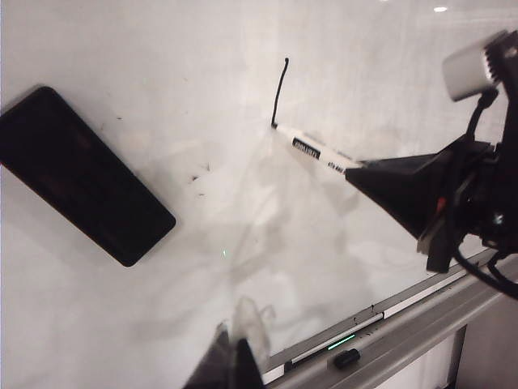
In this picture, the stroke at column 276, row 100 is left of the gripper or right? Right.
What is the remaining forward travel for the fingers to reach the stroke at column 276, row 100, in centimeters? 26.0cm.
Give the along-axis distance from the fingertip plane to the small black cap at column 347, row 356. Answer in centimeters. 24.6cm.
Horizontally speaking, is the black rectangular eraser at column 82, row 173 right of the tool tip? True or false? False.
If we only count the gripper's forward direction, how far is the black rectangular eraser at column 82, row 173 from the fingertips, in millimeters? 142mm.
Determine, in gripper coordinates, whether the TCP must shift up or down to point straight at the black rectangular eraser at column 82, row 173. Down.
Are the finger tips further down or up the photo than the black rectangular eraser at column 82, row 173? Down.
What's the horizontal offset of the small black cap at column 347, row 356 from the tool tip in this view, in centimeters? 11.0cm to the right.
